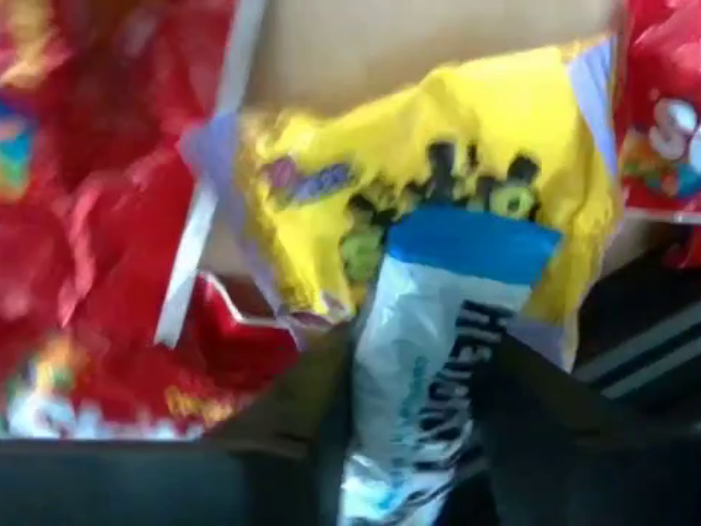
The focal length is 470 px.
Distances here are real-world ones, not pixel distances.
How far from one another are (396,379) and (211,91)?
0.192ft

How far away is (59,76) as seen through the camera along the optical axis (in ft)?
0.240

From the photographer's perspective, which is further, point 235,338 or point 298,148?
point 235,338

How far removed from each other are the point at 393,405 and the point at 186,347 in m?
0.046

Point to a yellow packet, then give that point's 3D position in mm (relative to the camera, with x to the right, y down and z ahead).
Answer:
(409,174), at (10, -15, 83)

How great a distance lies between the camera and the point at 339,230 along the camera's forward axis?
8.7cm

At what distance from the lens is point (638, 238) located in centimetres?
11.7

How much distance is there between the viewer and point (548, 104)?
0.080 m

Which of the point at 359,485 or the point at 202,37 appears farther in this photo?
the point at 359,485

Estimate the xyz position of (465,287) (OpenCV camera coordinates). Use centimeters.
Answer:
(1.8, 0.4, 7.5)

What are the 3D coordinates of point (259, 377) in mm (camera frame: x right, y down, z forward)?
(-20, 25, 105)

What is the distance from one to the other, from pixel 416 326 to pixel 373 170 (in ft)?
0.092

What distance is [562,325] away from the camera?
0.095m

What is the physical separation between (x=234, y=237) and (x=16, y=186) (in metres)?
0.036

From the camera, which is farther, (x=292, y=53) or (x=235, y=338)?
(x=235, y=338)

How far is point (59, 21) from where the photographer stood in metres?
0.070

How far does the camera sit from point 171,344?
10.1 cm

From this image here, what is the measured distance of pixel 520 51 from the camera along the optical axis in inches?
3.49
